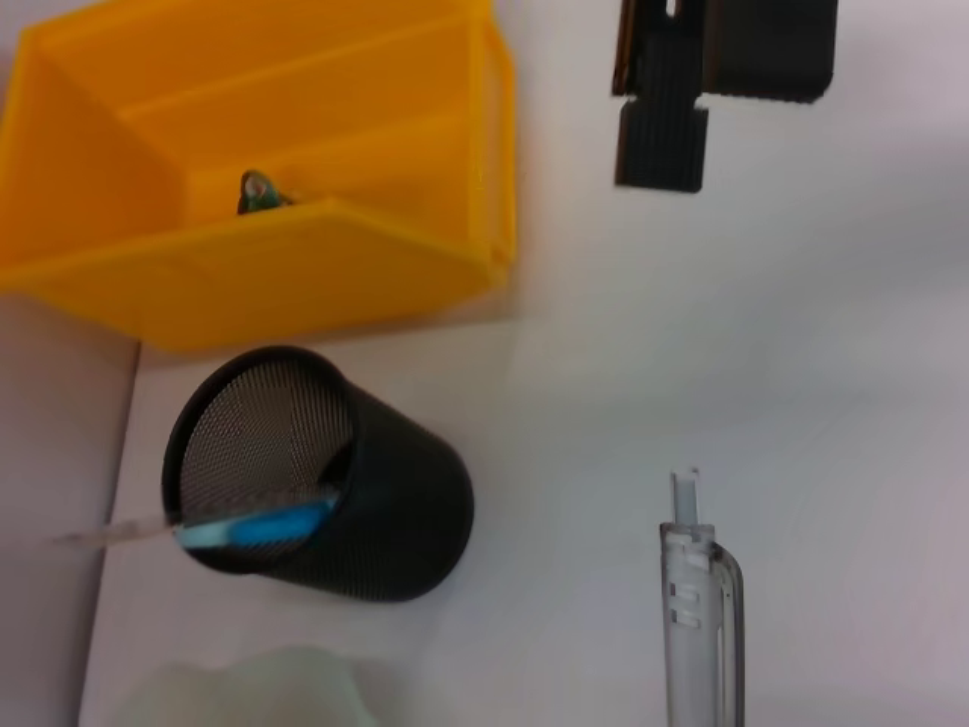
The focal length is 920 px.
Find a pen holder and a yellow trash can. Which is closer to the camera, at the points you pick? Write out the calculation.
Pen holder: pixel (277, 432), depth: about 38.4 cm
Yellow trash can: pixel (371, 106), depth: about 47.6 cm
Depths: 38.4 < 47.6
Closer to the camera: pen holder
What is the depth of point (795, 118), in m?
0.406
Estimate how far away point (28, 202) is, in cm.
42.4
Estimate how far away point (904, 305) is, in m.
0.360
